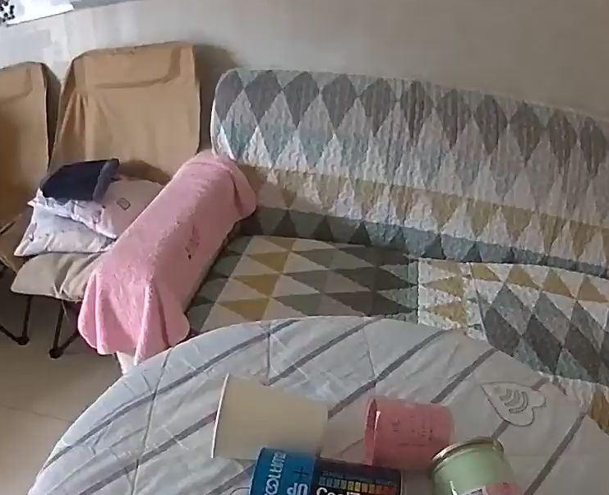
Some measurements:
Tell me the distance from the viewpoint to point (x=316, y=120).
137 centimetres
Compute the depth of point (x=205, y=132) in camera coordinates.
151 centimetres
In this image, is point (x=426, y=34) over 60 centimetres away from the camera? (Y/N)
Y
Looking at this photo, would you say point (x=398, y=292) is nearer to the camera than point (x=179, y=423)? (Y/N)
N
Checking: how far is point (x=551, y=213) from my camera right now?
131 centimetres
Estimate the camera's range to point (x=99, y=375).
145 centimetres
